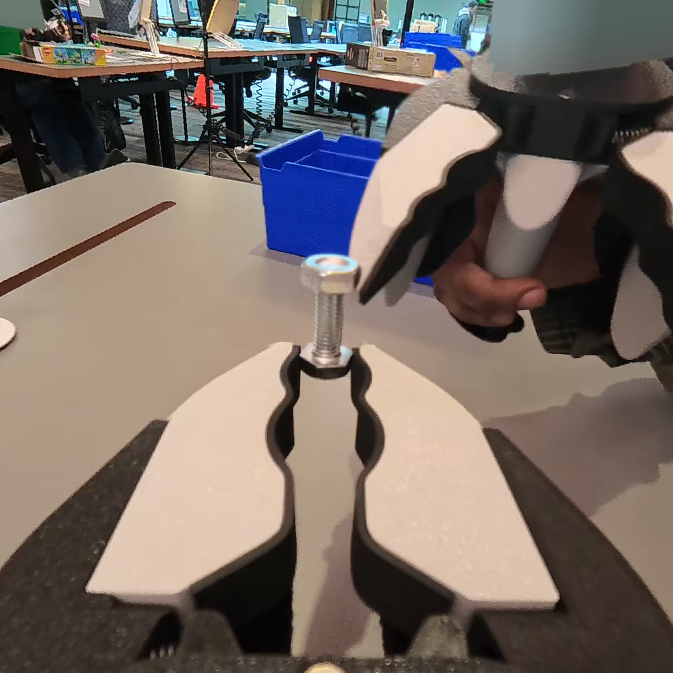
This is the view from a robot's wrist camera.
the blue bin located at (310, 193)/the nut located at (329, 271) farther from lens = the blue bin
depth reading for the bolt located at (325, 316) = 11.7 cm
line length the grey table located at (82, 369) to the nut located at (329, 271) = 29.1 cm
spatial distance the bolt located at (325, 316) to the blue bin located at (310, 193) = 40.6 cm
